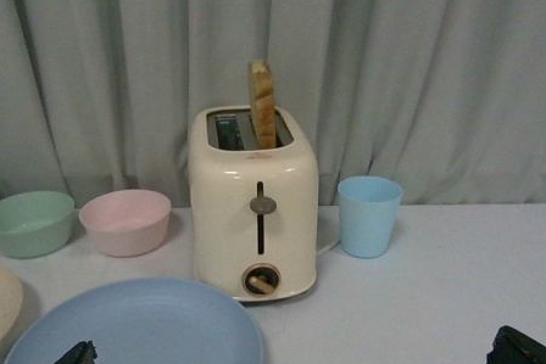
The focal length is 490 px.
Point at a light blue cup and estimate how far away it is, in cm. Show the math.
Pixel: (363, 224)
Edges: (370, 177), (370, 257)
Size in pixels = 257 - 177 = 80 px
True size ≈ 10.3 cm
Distance = focal length * true size / size in pixels = 490 * 10.3 / 80 = 63.1 cm
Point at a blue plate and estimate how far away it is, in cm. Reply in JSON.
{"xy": [177, 342], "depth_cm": 47.6}
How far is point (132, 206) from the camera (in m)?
0.680
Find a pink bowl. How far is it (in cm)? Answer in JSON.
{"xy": [133, 235], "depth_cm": 59.7}
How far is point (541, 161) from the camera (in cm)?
67.5
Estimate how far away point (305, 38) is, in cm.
56.7
